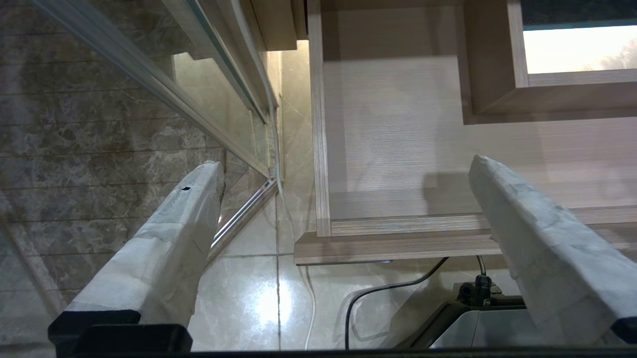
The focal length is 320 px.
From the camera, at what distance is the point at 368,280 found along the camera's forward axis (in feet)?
2.531

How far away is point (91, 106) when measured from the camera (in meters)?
0.813

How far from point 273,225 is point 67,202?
51.1 cm

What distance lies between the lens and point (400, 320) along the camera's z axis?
0.761 meters

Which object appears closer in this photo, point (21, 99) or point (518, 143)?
point (518, 143)

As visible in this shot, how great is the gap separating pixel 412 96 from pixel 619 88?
0.273 metres

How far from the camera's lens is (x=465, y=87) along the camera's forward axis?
53.9 centimetres

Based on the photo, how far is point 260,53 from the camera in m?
0.540

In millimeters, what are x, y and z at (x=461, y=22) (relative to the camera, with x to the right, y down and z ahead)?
(242, -275, 546)

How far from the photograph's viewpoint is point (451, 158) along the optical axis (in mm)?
528

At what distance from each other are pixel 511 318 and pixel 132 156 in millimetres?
870

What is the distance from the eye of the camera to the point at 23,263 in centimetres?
78.6

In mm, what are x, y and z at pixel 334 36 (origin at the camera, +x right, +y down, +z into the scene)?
(26, -253, 551)

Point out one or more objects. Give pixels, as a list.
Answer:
- glass panel (149, 74)

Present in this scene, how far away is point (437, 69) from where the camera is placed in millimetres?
543

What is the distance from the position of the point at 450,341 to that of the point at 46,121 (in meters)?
1.038

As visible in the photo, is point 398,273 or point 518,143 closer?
point 518,143
